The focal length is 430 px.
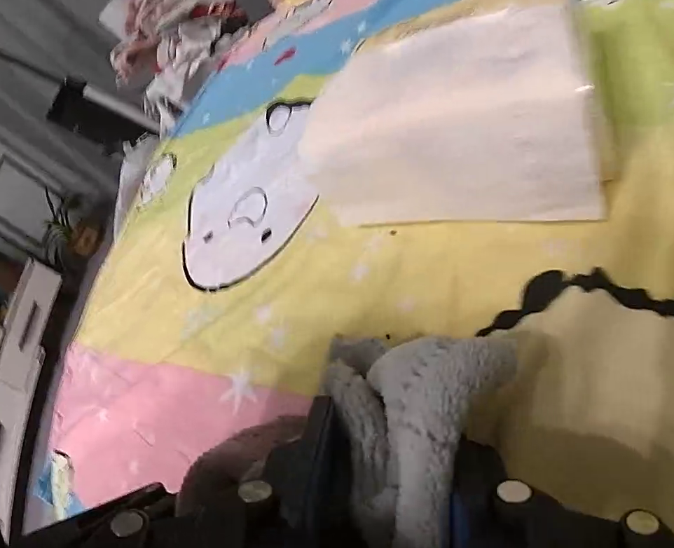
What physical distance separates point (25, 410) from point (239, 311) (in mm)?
2004

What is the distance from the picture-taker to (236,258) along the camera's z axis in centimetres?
26.2

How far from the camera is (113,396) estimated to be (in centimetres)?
27.7

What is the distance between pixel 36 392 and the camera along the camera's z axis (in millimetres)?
1625

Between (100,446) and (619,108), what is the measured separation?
1.194 ft

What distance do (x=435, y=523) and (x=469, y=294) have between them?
90 millimetres

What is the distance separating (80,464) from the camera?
0.877 feet

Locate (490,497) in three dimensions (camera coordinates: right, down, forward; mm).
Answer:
(29, 43, 71)

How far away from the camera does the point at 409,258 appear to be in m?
0.176

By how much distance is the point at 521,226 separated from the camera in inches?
5.75

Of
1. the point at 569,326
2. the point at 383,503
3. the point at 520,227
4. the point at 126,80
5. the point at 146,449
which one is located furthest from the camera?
the point at 126,80

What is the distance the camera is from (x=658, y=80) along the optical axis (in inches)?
5.25

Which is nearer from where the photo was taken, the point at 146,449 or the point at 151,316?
the point at 146,449

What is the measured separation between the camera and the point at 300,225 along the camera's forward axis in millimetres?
236

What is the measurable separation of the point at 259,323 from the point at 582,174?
0.163 m

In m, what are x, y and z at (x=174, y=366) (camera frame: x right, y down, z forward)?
(-0.100, 0.055, 0.246)

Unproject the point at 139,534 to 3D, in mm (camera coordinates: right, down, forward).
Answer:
(-38, 46, 63)

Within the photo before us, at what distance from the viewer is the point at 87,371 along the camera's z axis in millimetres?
329

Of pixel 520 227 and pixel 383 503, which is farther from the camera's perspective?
pixel 520 227

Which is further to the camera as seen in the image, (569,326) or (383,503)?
(569,326)

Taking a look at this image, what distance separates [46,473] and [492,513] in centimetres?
42.8

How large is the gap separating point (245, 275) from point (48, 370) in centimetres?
202.8

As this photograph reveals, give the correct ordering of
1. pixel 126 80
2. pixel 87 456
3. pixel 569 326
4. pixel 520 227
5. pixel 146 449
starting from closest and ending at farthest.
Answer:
pixel 569 326
pixel 520 227
pixel 146 449
pixel 87 456
pixel 126 80
